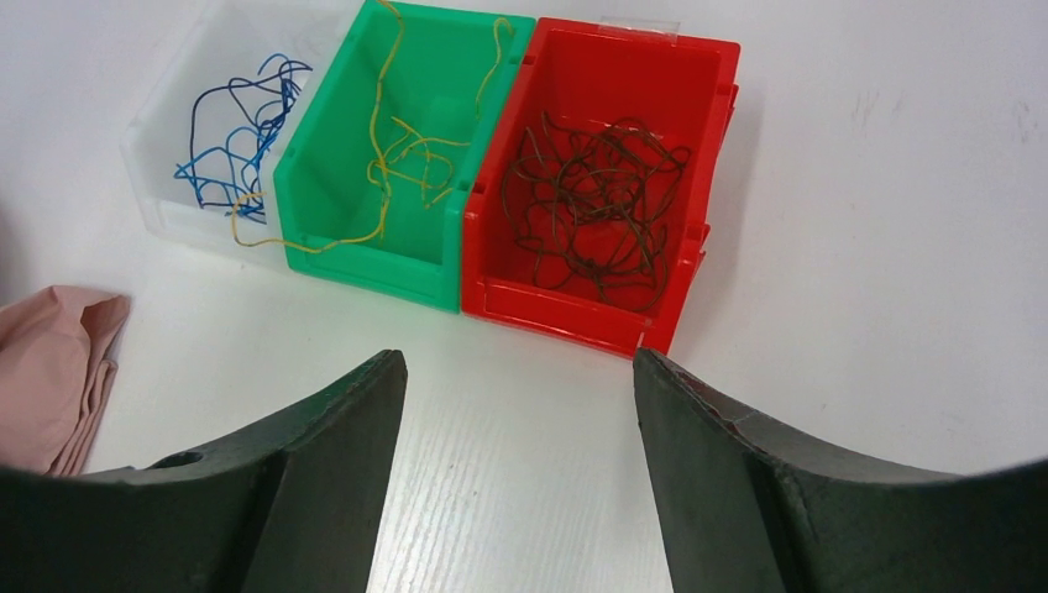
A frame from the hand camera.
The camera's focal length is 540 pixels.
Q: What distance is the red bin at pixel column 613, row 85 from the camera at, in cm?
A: Approximately 33.9 centimetres.
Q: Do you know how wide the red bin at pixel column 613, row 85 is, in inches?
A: My estimate is 4.7 inches.
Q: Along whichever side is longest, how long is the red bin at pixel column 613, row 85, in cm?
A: around 18.2 centimetres
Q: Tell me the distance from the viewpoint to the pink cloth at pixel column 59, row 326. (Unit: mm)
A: About 376 millimetres.
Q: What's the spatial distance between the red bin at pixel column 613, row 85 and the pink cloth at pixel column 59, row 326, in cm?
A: 41.8 centimetres or so.
